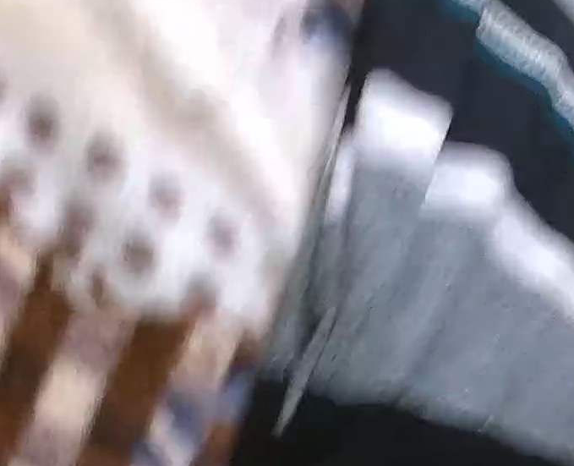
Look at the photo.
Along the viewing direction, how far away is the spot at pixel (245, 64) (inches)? about 7.4 inches
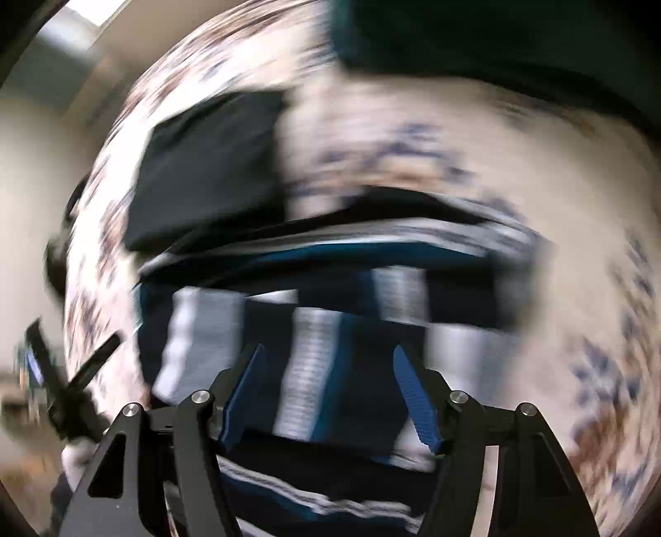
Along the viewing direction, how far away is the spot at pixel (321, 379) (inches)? about 8.3 inches
